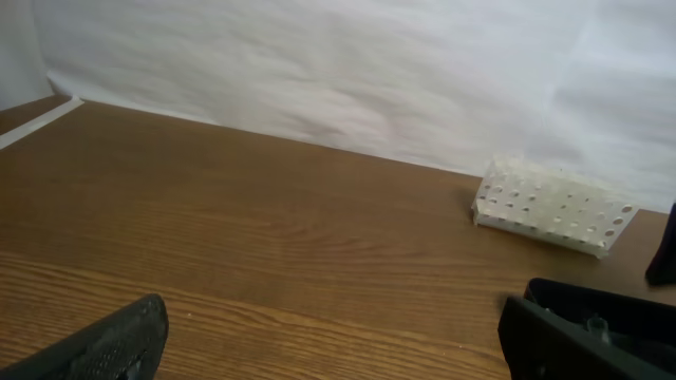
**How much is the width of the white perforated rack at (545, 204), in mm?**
The white perforated rack at (545, 204) measures 95 mm across.

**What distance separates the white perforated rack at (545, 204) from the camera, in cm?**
The range from the camera to the white perforated rack at (545, 204) is 45.2 cm.

